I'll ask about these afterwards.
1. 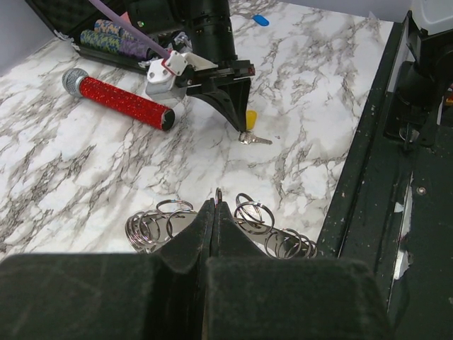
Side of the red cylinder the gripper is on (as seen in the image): right
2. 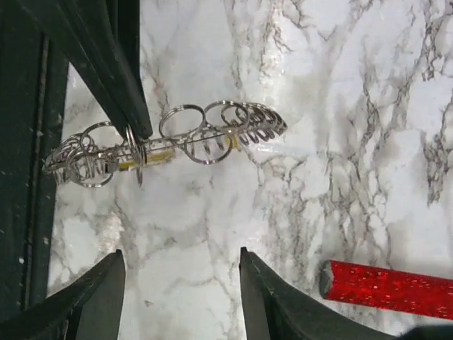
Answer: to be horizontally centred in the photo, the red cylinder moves left.
